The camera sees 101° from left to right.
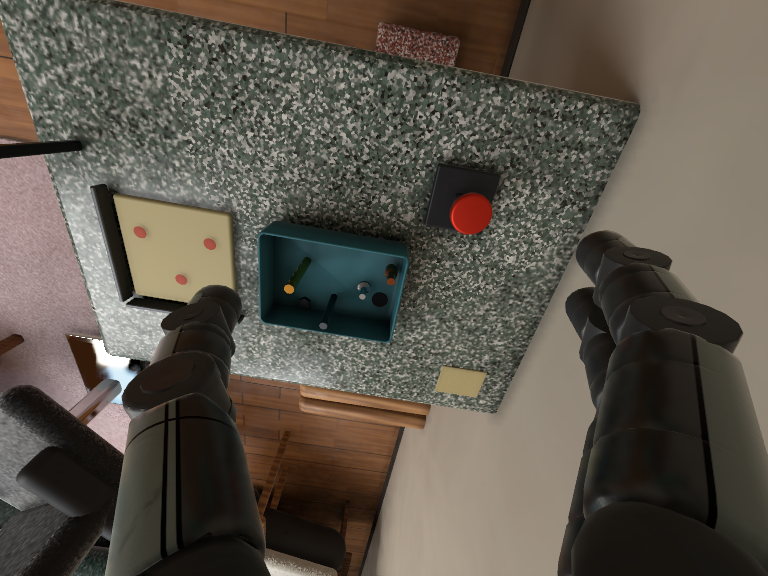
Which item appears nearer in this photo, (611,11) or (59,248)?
(611,11)

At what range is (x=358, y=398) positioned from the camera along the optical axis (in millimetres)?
1238

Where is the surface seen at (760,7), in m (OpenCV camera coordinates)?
(0.344, -0.257, 0.291)

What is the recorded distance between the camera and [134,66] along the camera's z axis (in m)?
0.41

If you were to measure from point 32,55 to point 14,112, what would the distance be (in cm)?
120.9

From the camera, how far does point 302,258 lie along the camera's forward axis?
52.7 cm

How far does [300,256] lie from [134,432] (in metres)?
0.47

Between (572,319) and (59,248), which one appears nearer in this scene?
(572,319)

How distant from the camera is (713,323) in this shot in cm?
6.2

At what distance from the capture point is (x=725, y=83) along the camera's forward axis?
0.31 metres

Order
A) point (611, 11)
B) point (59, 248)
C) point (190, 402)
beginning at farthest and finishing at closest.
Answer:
1. point (59, 248)
2. point (611, 11)
3. point (190, 402)

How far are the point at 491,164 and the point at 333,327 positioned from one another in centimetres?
35.1

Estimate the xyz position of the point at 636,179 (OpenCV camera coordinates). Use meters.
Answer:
(0.320, -0.137, 0.403)

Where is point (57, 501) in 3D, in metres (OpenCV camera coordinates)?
(-1.135, 0.742, 1.107)

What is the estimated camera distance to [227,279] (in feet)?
1.78

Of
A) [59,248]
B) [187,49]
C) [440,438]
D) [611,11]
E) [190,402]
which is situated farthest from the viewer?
[59,248]

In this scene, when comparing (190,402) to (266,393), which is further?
(266,393)

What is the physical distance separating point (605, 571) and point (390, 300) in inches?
20.62

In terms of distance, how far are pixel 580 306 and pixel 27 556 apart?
1804 mm

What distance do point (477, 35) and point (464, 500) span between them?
4.369 feet

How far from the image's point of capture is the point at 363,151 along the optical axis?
450 mm

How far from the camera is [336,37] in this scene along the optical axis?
1017 millimetres

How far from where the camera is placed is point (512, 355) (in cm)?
60.8
